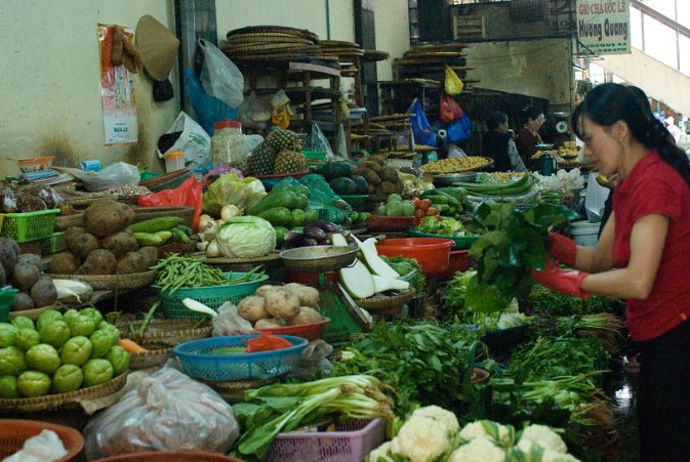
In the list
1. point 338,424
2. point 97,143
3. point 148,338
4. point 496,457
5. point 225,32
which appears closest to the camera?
point 496,457

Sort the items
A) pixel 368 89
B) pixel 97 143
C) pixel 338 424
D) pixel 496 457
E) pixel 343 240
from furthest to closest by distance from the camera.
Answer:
pixel 368 89, pixel 97 143, pixel 343 240, pixel 338 424, pixel 496 457

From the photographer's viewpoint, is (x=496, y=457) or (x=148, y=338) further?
(x=148, y=338)

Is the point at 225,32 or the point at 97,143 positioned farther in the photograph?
the point at 225,32

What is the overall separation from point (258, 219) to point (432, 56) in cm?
993

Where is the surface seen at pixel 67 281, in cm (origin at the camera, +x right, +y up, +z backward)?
(-137, -25, -456)

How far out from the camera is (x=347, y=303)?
5233 millimetres

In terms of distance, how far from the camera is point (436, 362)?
4019mm

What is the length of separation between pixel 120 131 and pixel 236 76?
151 cm

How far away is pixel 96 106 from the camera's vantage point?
24.0ft

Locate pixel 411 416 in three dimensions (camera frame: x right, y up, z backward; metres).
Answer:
(0.23, -0.65, -3.24)

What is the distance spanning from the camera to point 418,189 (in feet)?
31.6

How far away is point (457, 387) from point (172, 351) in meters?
1.36

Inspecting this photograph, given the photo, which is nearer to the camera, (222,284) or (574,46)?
(222,284)

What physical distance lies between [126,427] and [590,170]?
1127 centimetres

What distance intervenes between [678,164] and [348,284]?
2.73 m

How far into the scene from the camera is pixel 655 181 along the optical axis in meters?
3.08

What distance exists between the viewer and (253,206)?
21.5 feet

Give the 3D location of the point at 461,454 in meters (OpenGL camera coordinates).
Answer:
(0.37, -0.71, -2.93)

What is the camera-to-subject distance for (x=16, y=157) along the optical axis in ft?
20.9

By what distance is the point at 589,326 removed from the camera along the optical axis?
6829 millimetres

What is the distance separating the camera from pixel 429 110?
15.3 metres

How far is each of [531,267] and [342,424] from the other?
39.0 inches
